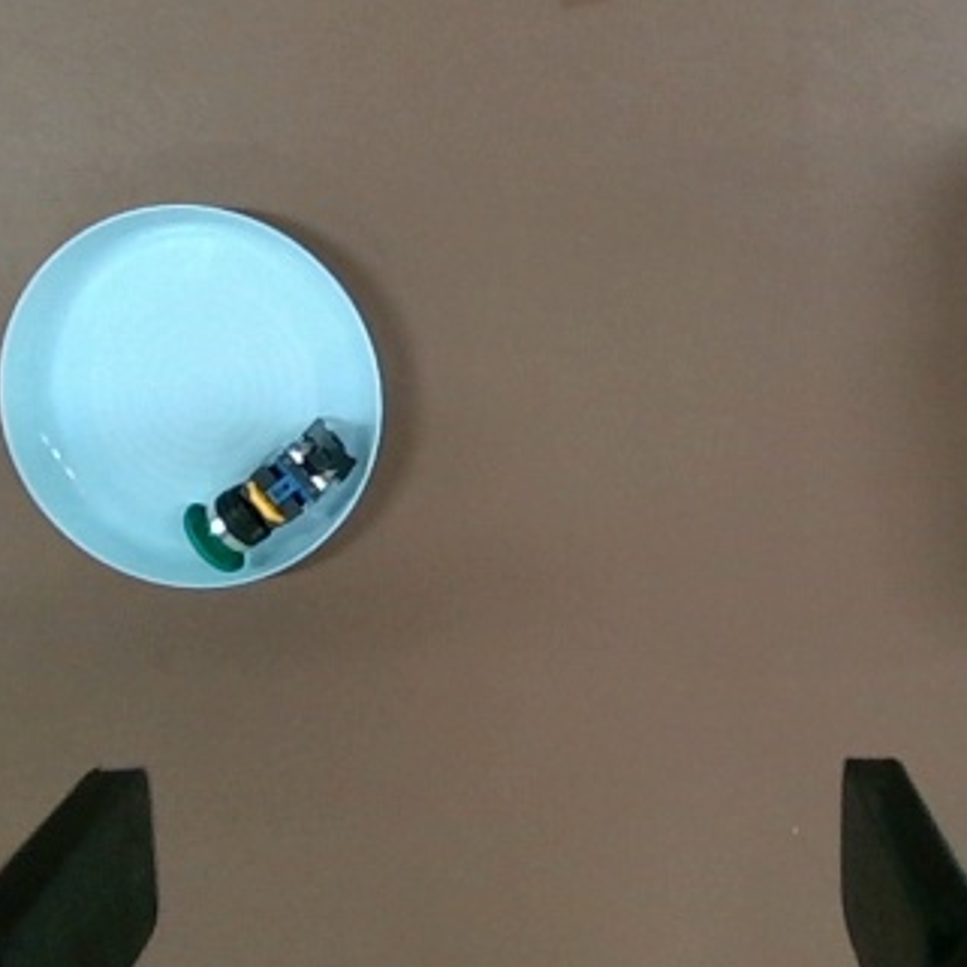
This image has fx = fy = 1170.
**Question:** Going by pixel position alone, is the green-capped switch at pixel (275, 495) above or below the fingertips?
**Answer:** above

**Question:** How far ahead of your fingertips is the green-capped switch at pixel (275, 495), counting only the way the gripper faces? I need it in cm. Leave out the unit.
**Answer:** 36.8

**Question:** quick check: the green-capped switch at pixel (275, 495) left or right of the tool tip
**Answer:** left

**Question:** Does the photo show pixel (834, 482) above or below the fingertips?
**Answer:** above

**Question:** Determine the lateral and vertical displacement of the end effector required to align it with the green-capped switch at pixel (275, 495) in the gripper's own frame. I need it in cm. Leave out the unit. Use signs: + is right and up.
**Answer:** (-12.9, -3.8)

